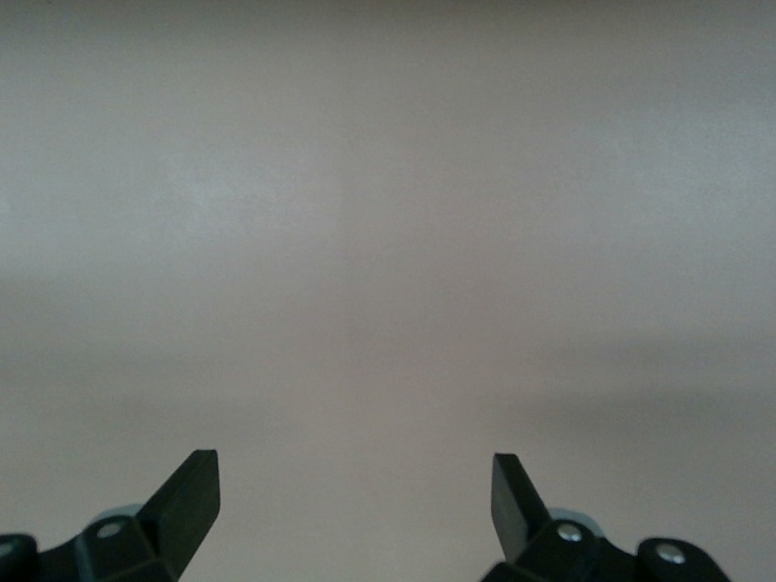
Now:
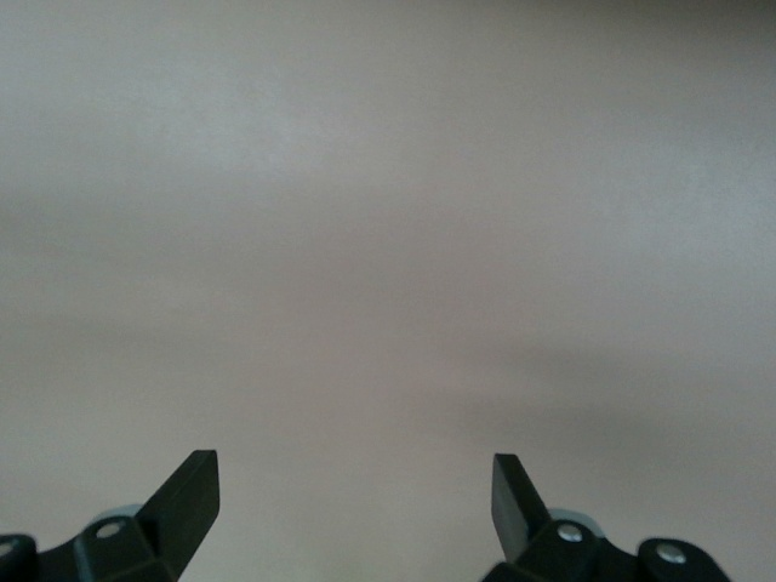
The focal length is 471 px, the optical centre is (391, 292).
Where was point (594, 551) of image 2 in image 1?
on the gripper
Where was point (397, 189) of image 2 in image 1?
[315, 233]
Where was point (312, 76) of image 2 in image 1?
[210, 141]
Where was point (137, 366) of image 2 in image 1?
[100, 461]
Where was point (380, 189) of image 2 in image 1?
[299, 237]
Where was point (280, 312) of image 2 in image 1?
[227, 380]
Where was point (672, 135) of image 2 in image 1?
[585, 117]
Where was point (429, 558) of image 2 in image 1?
out of view
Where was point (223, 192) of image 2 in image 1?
[149, 271]
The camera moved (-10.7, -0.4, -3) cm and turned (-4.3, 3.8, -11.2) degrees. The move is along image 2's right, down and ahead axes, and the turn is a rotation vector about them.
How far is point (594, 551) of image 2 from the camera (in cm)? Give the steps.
Match in image 1: it moves with the camera, so can't triangulate
Depth ≈ 9.8 cm
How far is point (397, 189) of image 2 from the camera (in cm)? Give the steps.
Match in image 1: (315, 233)
Lens distortion: small
Without the rotation = (315, 233) rotated by (4.3, -3.8, 11.2) degrees = (298, 179)
Parallax in x = 298 − 397 = -99 px
Pixels from centre = 298 − 391 = -93 px
Depth = (focal length × move right − pixels from centre × move ahead) ÷ parallax = (471 × (-10.7) − (-93) × (-3)) ÷ (-99) = (-5039.7 − 279) ÷ (-99) = -5318.7 ÷ (-99) = 53.7 cm
